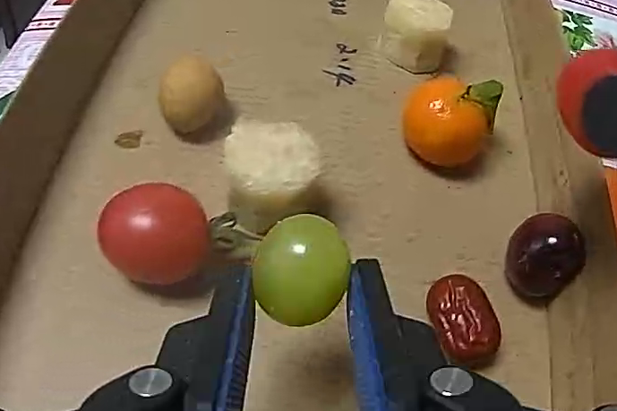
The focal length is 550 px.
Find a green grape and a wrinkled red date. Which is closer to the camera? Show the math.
Green grape: at (302, 280), depth ≈ 11.2 cm
Wrinkled red date: at (466, 321), depth ≈ 16.1 cm
Comparison: 11.2 < 16.1
Closer to the camera: green grape
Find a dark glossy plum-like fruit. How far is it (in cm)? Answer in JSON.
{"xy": [546, 256], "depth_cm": 17.3}
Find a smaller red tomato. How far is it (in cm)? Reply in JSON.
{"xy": [152, 234], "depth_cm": 15.8}
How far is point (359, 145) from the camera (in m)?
0.221
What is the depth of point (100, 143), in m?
0.210
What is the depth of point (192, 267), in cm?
16.4
